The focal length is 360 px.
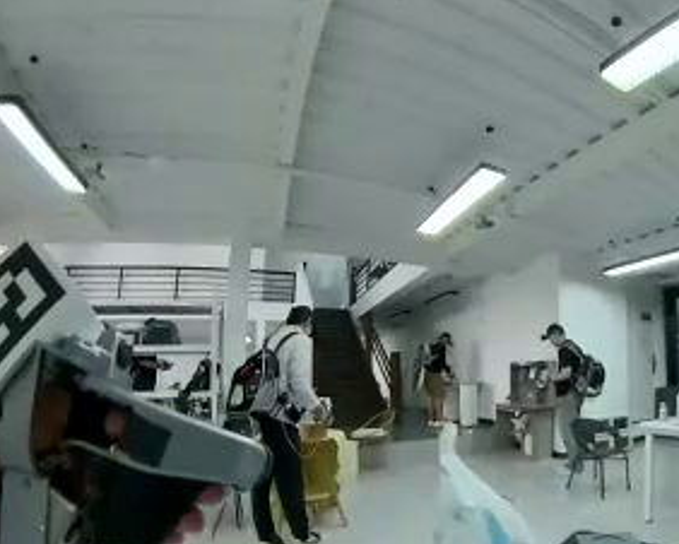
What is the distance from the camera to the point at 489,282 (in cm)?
538.1

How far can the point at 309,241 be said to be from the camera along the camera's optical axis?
469.5cm

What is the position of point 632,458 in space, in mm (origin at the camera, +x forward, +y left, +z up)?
(2775, -3177, -2038)

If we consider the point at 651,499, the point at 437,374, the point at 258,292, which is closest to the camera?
the point at 651,499

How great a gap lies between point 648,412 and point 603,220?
3.16m

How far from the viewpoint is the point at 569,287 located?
3951 mm

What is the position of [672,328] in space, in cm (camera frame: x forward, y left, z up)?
(400.8, -506.0, -60.9)

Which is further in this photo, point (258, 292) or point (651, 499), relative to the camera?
point (258, 292)

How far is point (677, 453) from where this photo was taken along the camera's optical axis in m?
2.60

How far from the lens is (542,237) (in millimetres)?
3898

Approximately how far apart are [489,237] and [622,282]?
2257 mm

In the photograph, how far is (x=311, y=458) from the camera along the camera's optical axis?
8.421 ft

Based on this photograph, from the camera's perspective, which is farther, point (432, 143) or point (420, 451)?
point (420, 451)

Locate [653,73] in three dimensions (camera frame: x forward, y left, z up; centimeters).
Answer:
(118.8, -123.5, 100.6)

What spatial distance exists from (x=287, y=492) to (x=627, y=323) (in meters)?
4.83

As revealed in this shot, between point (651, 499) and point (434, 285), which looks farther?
point (434, 285)

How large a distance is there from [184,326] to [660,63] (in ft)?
15.79

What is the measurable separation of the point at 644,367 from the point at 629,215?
8.476 ft

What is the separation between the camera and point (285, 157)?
294.6 cm

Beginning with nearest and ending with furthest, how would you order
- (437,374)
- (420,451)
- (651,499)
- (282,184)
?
(651,499) → (282,184) → (420,451) → (437,374)

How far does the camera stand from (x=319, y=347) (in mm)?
7642

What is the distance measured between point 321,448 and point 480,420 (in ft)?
11.62

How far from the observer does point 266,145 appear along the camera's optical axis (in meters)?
3.08
